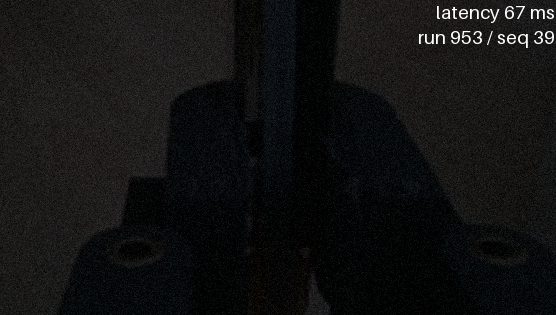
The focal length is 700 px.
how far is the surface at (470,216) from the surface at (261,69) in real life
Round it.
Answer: About 6 inches apart.
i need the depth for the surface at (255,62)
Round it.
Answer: It's roughly 3 inches from the lens.
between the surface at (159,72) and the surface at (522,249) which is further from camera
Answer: The surface at (159,72) is more distant.
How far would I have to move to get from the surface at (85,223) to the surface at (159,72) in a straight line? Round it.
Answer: Estimated: 3 inches.
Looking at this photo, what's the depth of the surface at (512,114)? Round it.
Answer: I'd estimate 10 inches.
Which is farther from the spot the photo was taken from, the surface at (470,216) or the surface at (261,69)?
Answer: The surface at (470,216) is farther.
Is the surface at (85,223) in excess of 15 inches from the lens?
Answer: Nope.
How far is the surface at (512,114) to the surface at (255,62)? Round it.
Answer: It's about 7 inches.
